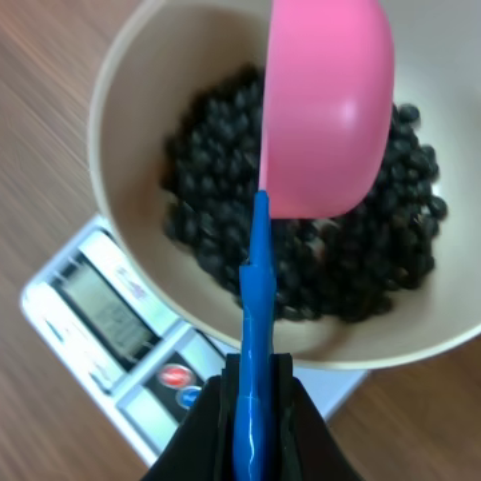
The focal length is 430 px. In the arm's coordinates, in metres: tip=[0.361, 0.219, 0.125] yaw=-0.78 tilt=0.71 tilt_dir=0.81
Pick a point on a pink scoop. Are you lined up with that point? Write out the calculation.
Pink scoop: at (330, 55)
Spot straight below the gripper: (255, 398)
Gap right in the image ≈ 0.018 m
Gap up in the image ≈ 0.081 m
Image right, in the arm's axes = (cos(yaw), sin(yaw)) = (cos(-0.78), sin(-0.78)) = (0.711, -0.703)
Image up, in the arm's axes = (-sin(yaw), cos(yaw)) = (0.703, 0.711)
Move = gap right × image right + gap up × image up = 0.018 × (0.711, -0.703) + 0.081 × (0.703, 0.711) = (0.070, 0.045) m
New position = tip + move = (0.361, 0.219) + (0.070, 0.045) = (0.431, 0.264) m
Distance to move = √(0.070² + 0.045²) = 0.083 m
Lined up (within 0.02 m)? 0.083 ≥ 0.02, so no
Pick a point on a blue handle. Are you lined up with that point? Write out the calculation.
Blue handle: at (253, 416)
Spot straight below the gripper: (255, 398)
Gap right in the image ≈ -0.001 m
Gap up in the image ≈ -0.001 m
Image right, in the arm's axes = (cos(yaw), sin(yaw)) = (cos(-0.78), sin(-0.78)) = (0.711, -0.703)
Image up, in the arm's axes = (-sin(yaw), cos(yaw)) = (0.703, 0.711)
Move = gap right × image right + gap up × image up = -0.001 × (0.711, -0.703) + (-0.001) × (0.703, 0.711) = (-0.001, 0.000) m
New position = tip + move = (0.361, 0.219) + (-0.001, 0.000) = (0.360, 0.219) m
Distance to move = √((-0.001)² + 0.000²) = 0.001 m
Lined up (within 0.02 m)? 0.001 < 0.02, so yes
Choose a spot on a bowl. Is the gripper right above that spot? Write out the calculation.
Bowl: at (478, 71)
Spot straight below the gripper: (255, 398)
Gap right in the image ≈ 0.088 m
Gap up in the image ≈ 0.123 m
Image right, in the arm's axes = (cos(yaw), sin(yaw)) = (cos(-0.78), sin(-0.78)) = (0.711, -0.703)
Image up, in the arm's axes = (-sin(yaw), cos(yaw)) = (0.703, 0.711)
Move = gap right × image right + gap up × image up = 0.088 × (0.711, -0.703) + 0.123 × (0.703, 0.711) = (0.149, 0.026) m
New position = tip + move = (0.361, 0.219) + (0.149, 0.026) = (0.510, 0.245) m
Distance to move = √(0.149² + 0.026²) = 0.151 m
Lined up (within 0.02 m)? 0.151 ≥ 0.02, so no
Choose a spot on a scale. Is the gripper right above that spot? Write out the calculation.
Scale: at (140, 360)
Spot straight below the gripper: (255, 398)
Gap right in the image ≈ -0.059 m
Gap up in the image ≈ 0.009 m
Image right, in the arm's axes = (cos(yaw), sin(yaw)) = (cos(-0.78), sin(-0.78)) = (0.711, -0.703)
Image up, in the arm's axes = (-sin(yaw), cos(yaw)) = (0.703, 0.711)
Move = gap right × image right + gap up × image up = -0.059 × (0.711, -0.703) + 0.009 × (0.703, 0.711) = (-0.036, 0.048) m
New position = tip + move = (0.361, 0.219) + (-0.036, 0.048) = (0.325, 0.267) m
Distance to move = √((-0.036)² + 0.048²) = 0.060 m
Lined up (within 0.02 m)? 0.060 ≥ 0.02, so no
